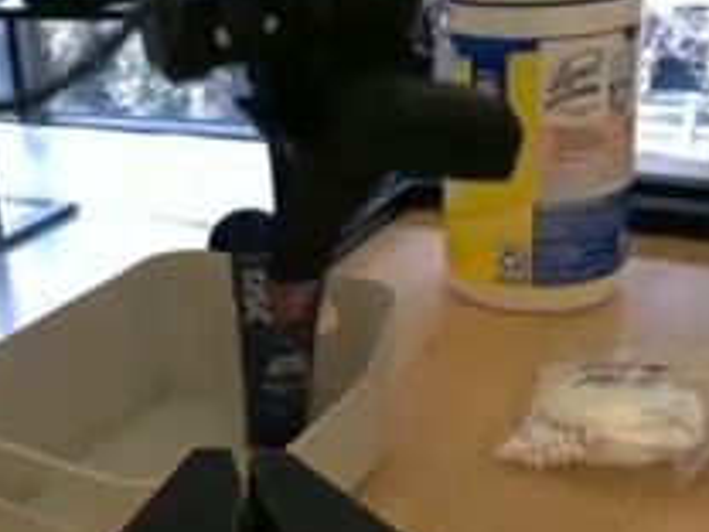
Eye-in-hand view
Judge whether the spot at (656, 165) lies more than 0.4 m away from the camera.
[a] No
[b] Yes
b
The spot at (15, 373) closer than 0.2 m to the lens?
[a] Yes
[b] No
b
Calculate the distance from the spot at (15, 373) to the tray at (131, 424).
[a] 0.09 m
[b] 0.14 m
a
Which has the larger distance to the camera, the spot at (622, 346) or the spot at (376, 318)?
[a] the spot at (376, 318)
[b] the spot at (622, 346)
b
How far away from the viewer does the tray at (131, 424) sit?
[a] 0.55 m
[b] 0.81 m
a
Which sits further from the lens, the spot at (506, 158) or the spot at (35, 192)?
[a] the spot at (35, 192)
[b] the spot at (506, 158)
a
depth from camera for the spot at (669, 127)
[a] 3.35 m
[b] 25.40 m
[c] 12.93 m
[d] 6.59 m
a
